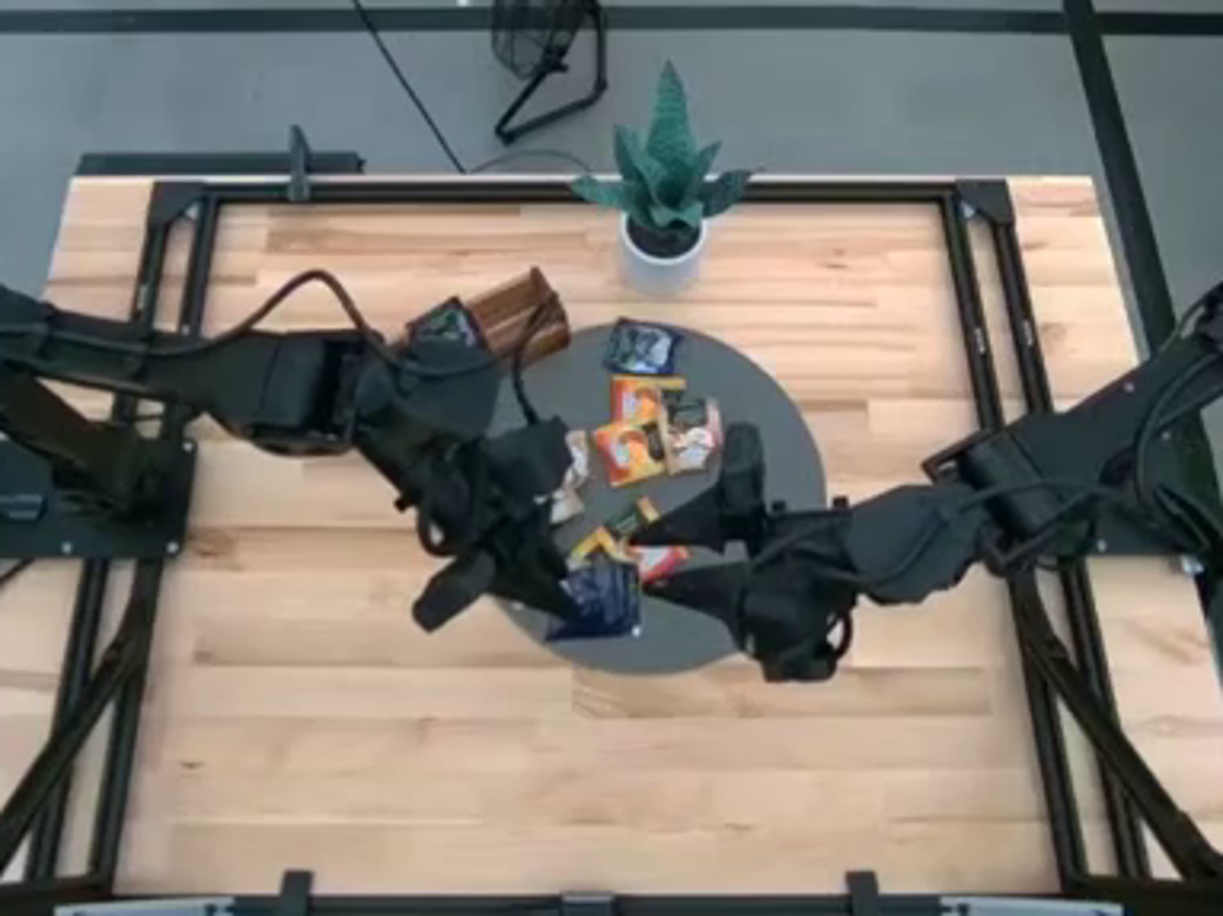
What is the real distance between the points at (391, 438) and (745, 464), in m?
0.218
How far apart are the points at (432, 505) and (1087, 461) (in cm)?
41.0
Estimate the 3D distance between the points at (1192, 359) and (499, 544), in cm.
45.0
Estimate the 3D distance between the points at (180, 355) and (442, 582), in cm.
22.1
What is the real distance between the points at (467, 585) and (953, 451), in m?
0.306
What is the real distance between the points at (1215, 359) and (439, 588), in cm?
49.8
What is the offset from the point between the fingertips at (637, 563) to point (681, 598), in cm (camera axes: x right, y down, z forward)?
3.0, 2.2, -0.7
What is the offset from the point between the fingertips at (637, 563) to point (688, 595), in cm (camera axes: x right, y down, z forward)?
3.5, 2.1, -0.6
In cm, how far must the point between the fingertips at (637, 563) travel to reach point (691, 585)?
4.1
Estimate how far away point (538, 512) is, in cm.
71.4
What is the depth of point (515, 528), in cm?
71.0
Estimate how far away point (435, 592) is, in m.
0.611
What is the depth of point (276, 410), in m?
0.633
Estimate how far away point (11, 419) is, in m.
0.763
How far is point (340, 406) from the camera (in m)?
0.635
